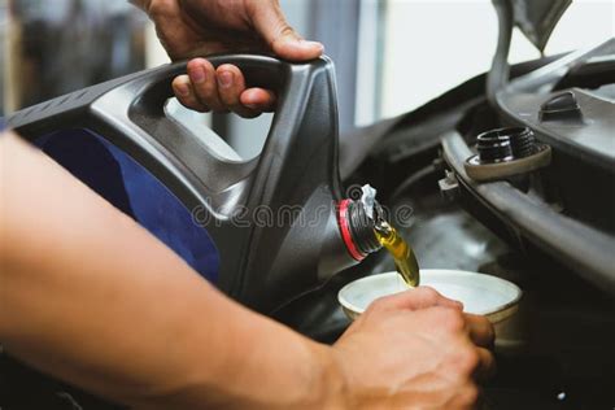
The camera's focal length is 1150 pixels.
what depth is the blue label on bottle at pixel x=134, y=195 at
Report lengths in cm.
82.4 cm

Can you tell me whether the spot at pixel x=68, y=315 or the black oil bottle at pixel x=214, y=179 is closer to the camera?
the spot at pixel x=68, y=315

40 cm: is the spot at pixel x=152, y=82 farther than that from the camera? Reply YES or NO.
YES

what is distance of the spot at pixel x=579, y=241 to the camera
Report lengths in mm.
639 mm

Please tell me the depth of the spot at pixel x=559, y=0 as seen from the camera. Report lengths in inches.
34.0 in

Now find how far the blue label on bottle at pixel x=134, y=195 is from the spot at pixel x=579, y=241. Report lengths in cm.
33.4 cm

